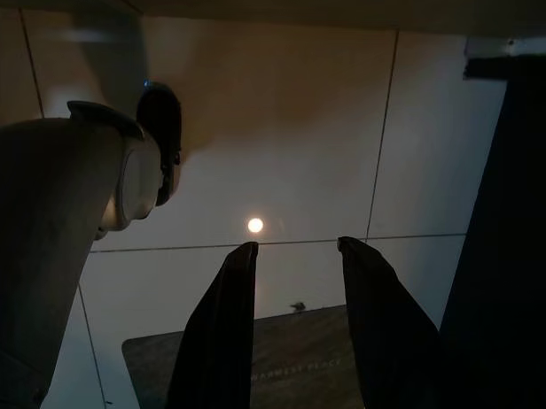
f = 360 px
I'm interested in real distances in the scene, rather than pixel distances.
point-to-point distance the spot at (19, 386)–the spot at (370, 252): 5 inches
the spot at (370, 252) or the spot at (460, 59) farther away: the spot at (460, 59)
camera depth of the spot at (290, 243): 26 inches
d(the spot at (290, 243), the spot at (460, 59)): 16 inches
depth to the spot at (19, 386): 5 inches
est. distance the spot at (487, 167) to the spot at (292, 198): 14 inches
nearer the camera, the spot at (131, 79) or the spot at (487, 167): the spot at (131, 79)
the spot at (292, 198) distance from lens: 25 inches
